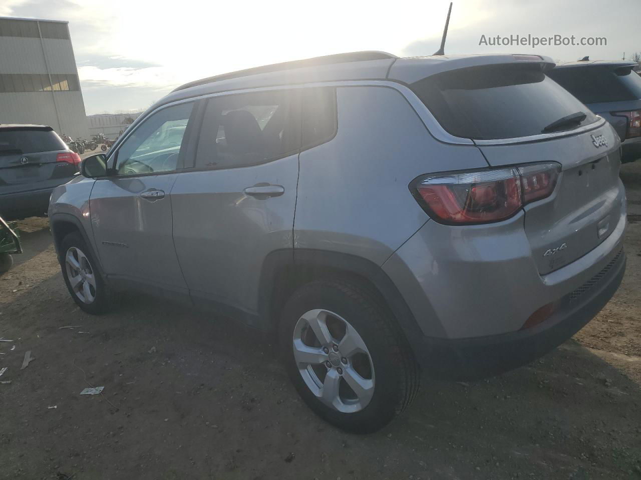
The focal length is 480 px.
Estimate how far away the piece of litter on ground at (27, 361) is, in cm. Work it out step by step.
Edge pixels: (29, 350), (23, 369)
Actual size ~ 15.2 cm
Size in the image = sqrt((29 - 23)**2 + (369 - 350)**2) = 20 px
Distance from the camera = focal length * actual size / size in the image = 480 * 15.2 / 20 = 364.8 cm
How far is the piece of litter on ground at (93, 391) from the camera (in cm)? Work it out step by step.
Edge pixels: (80, 392), (103, 390)
Actual size ~ 15.4 cm
Size in the image = sqrt((103 - 80)**2 + (392 - 390)**2) = 23 px
Distance from the camera = focal length * actual size / size in the image = 480 * 15.4 / 23 = 321.4 cm
